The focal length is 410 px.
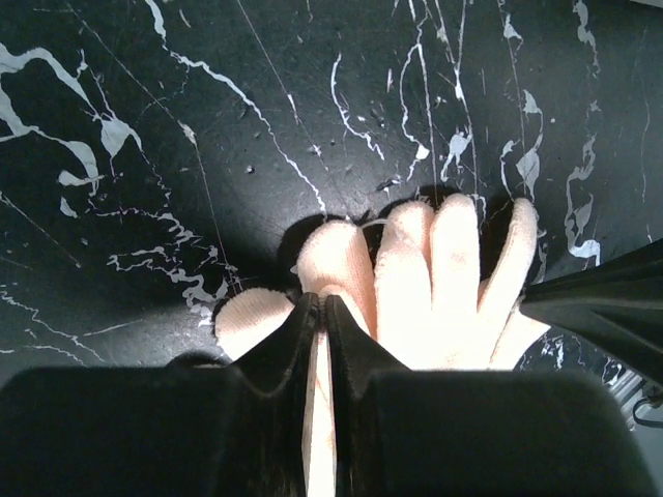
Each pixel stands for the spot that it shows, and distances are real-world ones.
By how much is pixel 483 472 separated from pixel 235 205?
0.380 feet

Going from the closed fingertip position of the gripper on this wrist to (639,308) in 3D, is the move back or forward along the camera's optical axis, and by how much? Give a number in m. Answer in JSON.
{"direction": "forward", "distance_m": 0.025}

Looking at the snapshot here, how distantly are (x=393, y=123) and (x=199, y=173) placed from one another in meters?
0.07

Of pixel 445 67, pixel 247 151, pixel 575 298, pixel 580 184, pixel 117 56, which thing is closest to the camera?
pixel 117 56

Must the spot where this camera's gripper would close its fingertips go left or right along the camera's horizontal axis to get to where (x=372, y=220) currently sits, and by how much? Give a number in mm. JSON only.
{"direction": "right", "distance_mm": 20}

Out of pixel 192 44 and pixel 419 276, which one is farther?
pixel 419 276

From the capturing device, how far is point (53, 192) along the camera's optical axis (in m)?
0.11

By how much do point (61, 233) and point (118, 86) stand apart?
4.4 cm

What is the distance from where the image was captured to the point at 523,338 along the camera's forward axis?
0.739ft

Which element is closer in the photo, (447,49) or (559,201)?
(447,49)

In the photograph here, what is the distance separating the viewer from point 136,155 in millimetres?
115

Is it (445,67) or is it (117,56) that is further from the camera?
(445,67)

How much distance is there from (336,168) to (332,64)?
34 millimetres

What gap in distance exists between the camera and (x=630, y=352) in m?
0.19

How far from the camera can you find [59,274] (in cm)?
11.7

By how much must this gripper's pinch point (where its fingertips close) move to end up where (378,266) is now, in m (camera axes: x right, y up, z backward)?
(0.022, 0.013, -0.006)

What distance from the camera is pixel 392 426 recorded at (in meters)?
0.03

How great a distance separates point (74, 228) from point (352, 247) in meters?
0.09

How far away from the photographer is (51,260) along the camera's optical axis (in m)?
0.12

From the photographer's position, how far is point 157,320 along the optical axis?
0.447 feet

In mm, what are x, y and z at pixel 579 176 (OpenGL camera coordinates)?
(133, 39, -210)

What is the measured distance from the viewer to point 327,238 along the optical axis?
0.484 feet

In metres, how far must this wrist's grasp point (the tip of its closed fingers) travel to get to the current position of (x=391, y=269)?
0.03

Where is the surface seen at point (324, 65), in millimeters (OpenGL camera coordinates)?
(0, 59, -129)

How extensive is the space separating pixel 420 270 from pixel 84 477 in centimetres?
14.3

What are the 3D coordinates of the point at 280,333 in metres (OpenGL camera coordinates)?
(-0.011, -0.021, -0.103)

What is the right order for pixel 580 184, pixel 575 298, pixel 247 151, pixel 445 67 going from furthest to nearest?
pixel 580 184
pixel 575 298
pixel 445 67
pixel 247 151
